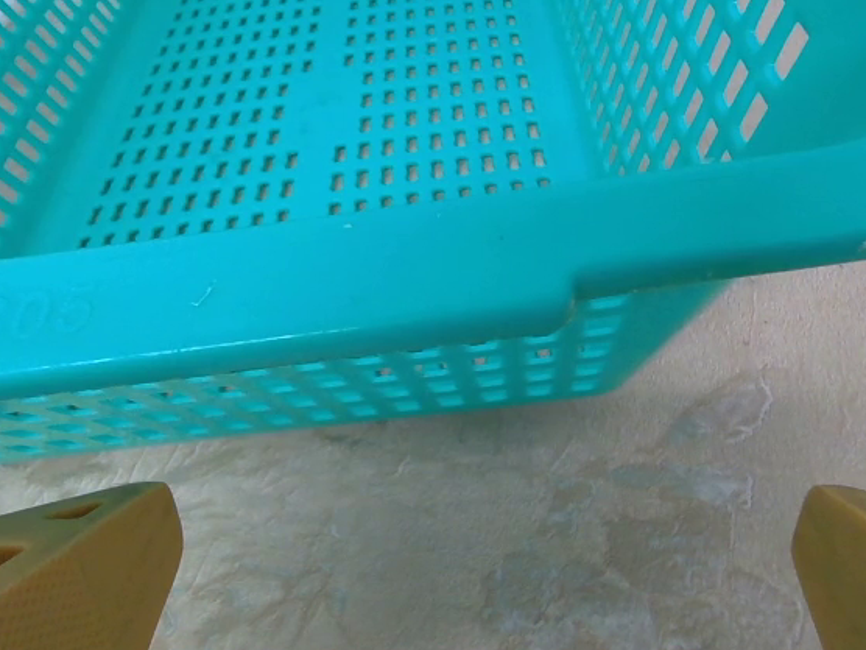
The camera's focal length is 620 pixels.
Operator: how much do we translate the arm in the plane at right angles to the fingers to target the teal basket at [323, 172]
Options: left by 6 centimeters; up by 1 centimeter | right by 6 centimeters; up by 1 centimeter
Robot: left by 6 centimeters; up by 1 centimeter
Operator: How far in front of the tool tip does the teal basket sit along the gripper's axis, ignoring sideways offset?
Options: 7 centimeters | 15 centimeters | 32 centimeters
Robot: 15 centimeters
